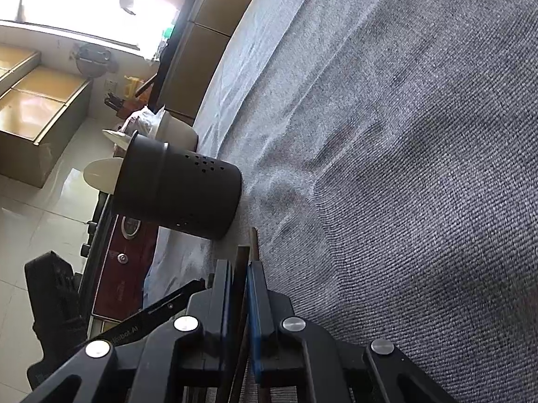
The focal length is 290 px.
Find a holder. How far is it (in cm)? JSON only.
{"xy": [178, 190], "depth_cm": 22.3}
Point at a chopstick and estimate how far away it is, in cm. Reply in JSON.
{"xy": [240, 331], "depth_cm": 13.1}
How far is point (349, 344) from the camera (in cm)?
7.1
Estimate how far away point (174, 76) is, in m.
1.14
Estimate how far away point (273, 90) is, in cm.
23.1
